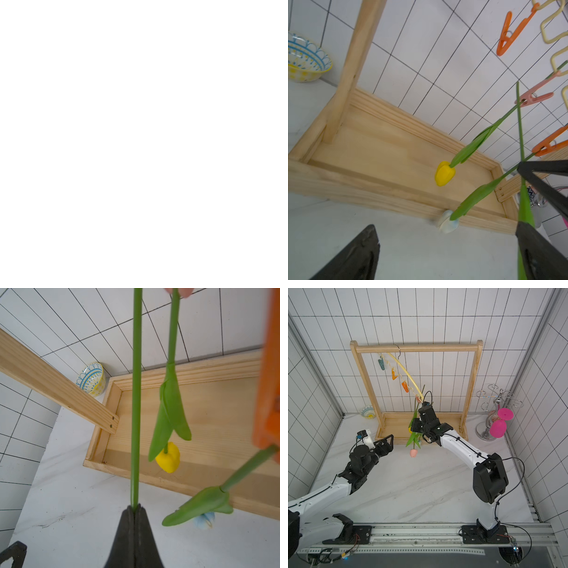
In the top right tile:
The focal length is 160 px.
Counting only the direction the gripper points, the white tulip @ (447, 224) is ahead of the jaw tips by 14.4 centimeters.
